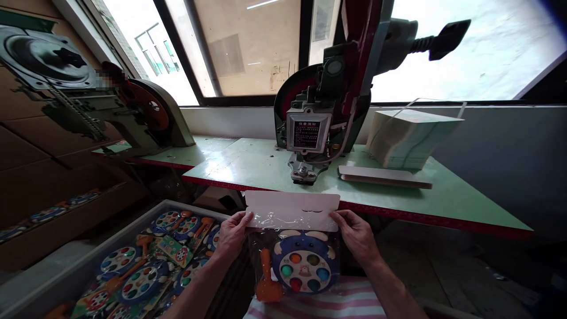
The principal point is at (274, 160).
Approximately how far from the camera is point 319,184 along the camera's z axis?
49.4 cm

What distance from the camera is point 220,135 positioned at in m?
1.173

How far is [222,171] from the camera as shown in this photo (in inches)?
23.33

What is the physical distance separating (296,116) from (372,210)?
0.410 meters

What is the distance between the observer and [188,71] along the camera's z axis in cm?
96.7

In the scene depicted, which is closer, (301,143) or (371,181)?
(301,143)

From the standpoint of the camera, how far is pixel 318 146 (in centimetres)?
34.8

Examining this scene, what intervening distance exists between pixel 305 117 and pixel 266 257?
454 millimetres

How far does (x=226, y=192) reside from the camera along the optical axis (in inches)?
43.02

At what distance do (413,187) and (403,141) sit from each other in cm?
20.2

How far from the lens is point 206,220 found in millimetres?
788

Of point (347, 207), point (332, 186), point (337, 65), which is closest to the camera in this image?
point (337, 65)

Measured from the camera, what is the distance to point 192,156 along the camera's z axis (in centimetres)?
89.1

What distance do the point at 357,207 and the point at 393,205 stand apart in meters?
0.091

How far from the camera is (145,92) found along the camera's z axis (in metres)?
0.784

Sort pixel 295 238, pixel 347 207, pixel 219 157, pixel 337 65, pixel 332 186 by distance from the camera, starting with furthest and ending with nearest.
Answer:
pixel 219 157, pixel 332 186, pixel 347 207, pixel 295 238, pixel 337 65

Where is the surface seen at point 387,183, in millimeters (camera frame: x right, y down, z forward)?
(351, 95, 431)

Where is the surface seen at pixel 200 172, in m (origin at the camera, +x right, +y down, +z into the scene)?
(-0.317, 0.067, 0.596)

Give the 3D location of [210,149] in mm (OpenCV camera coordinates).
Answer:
(-435, -99, 948)

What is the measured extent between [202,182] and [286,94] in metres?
0.613

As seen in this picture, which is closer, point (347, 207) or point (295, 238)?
point (295, 238)

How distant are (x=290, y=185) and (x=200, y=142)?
2.976ft
